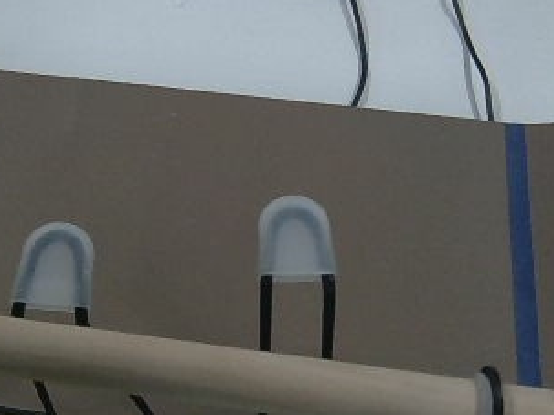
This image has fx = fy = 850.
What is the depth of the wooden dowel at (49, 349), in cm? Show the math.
Actual span: about 1.2 cm
Endpoints: (45, 379), (53, 324)
Span in pixels = sqrt((53 - 45)^2 + (379 - 324)^2) = 56 px
Depth = focal length * actual span / span in pixels = 850 * 1.2 / 56 = 18.2 cm
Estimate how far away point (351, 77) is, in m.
0.59
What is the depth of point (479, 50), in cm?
60.8
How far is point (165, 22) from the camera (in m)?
0.62
